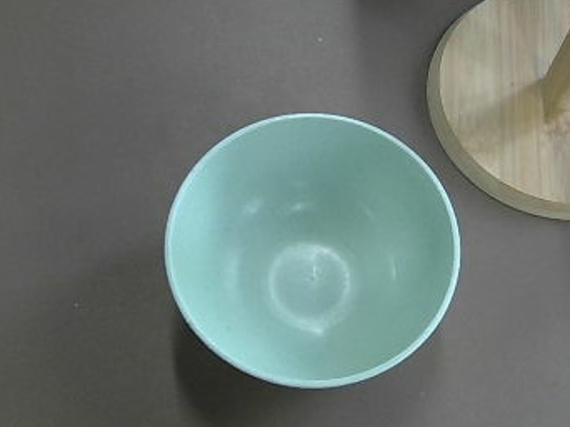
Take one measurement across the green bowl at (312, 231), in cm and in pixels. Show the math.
Real size ≈ 13.2 cm
Opposite edges: (165, 251), (459, 251)
Size in pixels = 459 - 165 = 294 px
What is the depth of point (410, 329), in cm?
34.9
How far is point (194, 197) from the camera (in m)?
0.357
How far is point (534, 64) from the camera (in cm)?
44.3
